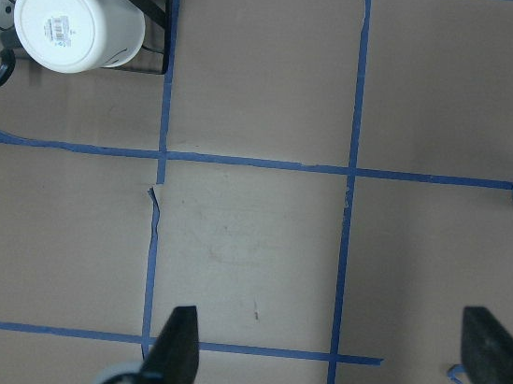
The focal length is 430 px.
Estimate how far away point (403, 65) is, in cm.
55.0
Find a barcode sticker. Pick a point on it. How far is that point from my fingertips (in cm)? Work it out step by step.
Where the fingertips would meet: pixel (326, 316), depth ≈ 16.0 cm
Barcode sticker: pixel (57, 29), depth ≈ 39.4 cm
Forward = object depth − fingertip depth = 39.4 − 16.0 = 23.4 cm
Right of the fingertips ≈ -22.7 cm
Down from the fingertips ≈ -17.8 cm
Distance = √(forward² + right² + down²) = √(23.4² + (-22.7)² + (-17.8)²) = 37.1 cm
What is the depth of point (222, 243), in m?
0.553
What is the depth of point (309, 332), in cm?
55.4
